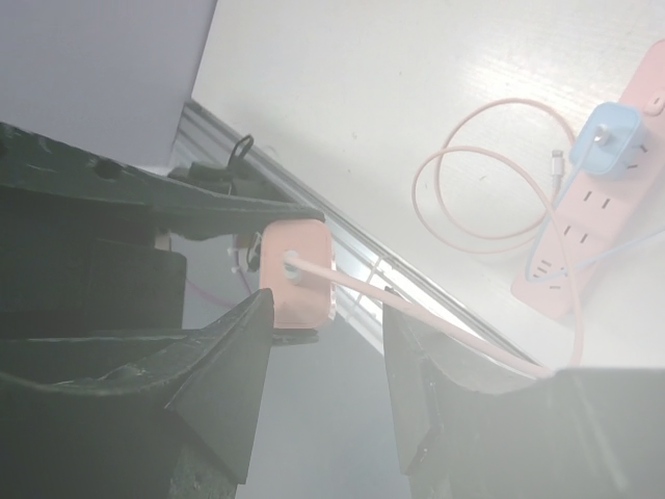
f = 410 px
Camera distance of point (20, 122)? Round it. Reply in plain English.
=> It's roughly 58 centimetres from the lens.
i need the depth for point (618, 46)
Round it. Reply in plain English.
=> 30 centimetres, roughly.
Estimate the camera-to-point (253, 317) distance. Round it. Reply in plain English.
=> Roughly 12 centimetres.
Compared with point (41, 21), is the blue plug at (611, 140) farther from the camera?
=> no
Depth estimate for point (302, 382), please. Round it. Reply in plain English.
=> Depth: 53 centimetres.
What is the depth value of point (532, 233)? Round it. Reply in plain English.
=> I'd estimate 34 centimetres.
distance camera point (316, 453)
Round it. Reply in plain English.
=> It's roughly 51 centimetres from the lens.
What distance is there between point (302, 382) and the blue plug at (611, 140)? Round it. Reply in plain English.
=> 43 centimetres
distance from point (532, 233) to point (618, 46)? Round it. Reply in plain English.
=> 15 centimetres or so.
